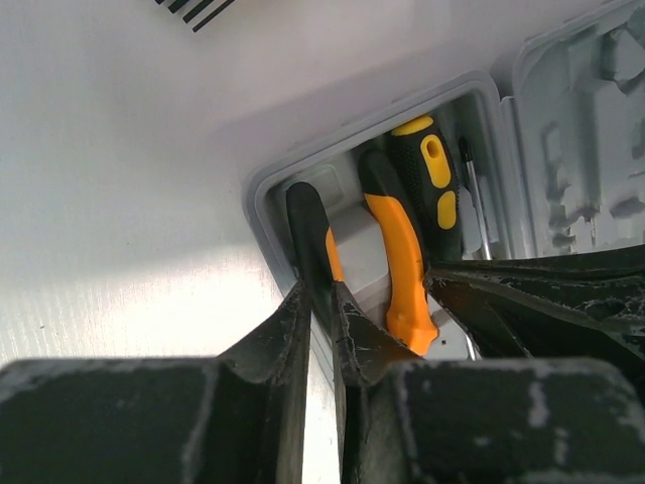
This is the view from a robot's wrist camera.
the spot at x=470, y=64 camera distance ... 18.6 centimetres
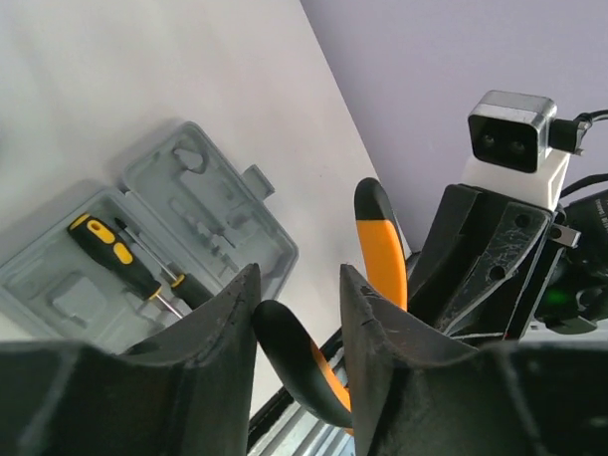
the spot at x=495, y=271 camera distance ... 21.4 centimetres
